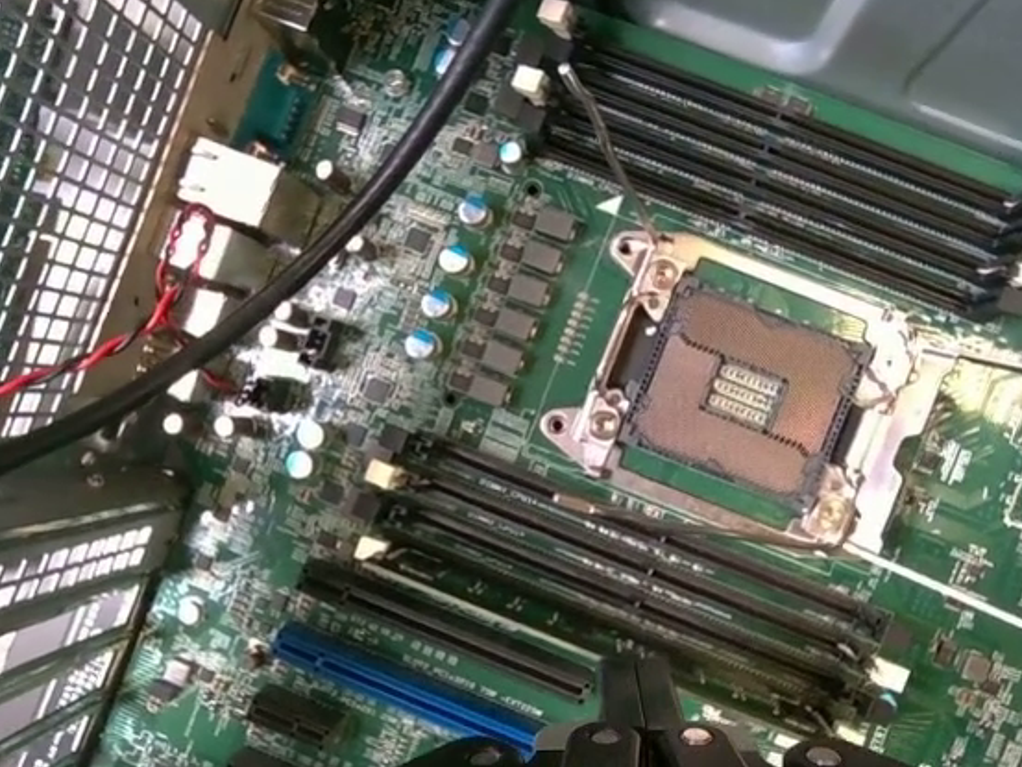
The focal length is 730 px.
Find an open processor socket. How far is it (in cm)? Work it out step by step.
Location: (738, 389)
Endpoints: (609, 344), (897, 450)
Size in the image = √((897 − 609)² + (450 − 344)²) = 307 px
Actual size ≈ 8.5 cm
Distance from the camera = focal length × actual size / size in the image = 730 × 8.5 / 307 = 20.2 cm
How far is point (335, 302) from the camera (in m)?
0.216
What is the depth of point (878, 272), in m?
0.207
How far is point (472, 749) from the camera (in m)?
0.100
